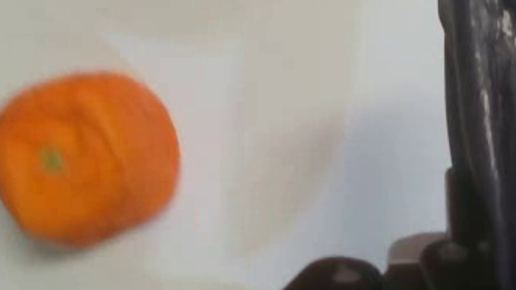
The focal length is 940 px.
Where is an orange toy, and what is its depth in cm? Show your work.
Pixel: (83, 147)
Edges: (52, 82), (117, 232)
Apparent span = √((117 − 52)² + (232 − 82)²) = 163 px
True span ≈ 5.6 cm
Depth = focal length × true span / apparent span = 940 × 5.6 / 163 = 32.3 cm
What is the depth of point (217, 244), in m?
0.350
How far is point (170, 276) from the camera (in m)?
0.349
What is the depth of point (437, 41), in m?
0.361
